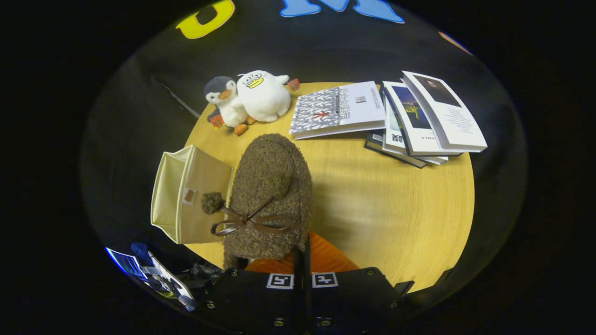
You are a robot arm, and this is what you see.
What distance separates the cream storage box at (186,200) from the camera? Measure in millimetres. 259 millimetres from the camera.
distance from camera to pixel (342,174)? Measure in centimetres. I'd estimate 35 centimetres.
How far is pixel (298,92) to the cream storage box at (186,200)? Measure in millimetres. My estimate is 529 millimetres.
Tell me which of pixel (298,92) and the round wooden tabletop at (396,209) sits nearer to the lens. The round wooden tabletop at (396,209) is closer to the camera.
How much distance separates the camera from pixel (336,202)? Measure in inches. Estimated at 13 inches.
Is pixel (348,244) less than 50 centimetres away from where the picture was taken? Yes.
